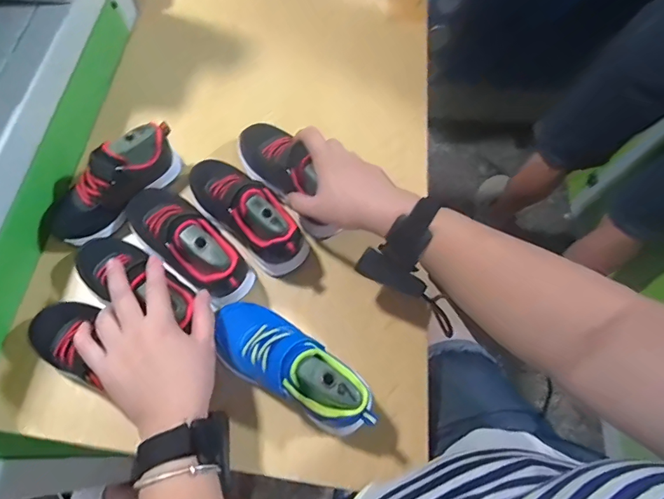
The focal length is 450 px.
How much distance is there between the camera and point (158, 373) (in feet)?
1.239

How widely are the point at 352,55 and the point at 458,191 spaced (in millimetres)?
890

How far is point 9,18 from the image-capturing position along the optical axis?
1.632ft

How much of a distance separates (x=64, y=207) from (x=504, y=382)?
0.561 meters

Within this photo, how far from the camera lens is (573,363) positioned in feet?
1.226

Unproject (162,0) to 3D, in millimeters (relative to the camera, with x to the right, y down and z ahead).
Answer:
(-281, -411, 688)

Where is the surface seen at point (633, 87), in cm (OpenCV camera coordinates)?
(49.2, -27.2, 80.1)

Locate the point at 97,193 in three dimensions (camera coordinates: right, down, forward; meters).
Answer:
(-0.276, -0.066, 0.490)

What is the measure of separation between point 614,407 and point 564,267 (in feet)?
0.368

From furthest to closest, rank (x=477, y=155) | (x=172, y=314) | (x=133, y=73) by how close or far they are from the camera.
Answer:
(x=477, y=155)
(x=133, y=73)
(x=172, y=314)

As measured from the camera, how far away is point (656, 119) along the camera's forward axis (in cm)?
83.4

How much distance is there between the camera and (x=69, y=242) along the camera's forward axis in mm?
501

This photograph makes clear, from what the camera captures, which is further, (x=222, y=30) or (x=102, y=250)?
(x=222, y=30)

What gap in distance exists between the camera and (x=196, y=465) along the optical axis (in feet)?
1.135

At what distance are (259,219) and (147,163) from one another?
0.540 feet

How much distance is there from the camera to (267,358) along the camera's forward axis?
42.6cm

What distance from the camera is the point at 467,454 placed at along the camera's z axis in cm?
44.4

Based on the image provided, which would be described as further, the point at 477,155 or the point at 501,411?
the point at 477,155

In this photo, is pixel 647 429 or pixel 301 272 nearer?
pixel 647 429

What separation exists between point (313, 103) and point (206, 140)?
164 mm

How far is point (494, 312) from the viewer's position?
0.407 metres

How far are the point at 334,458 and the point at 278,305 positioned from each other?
166mm

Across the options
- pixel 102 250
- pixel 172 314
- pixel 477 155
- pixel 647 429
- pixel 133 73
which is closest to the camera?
pixel 647 429
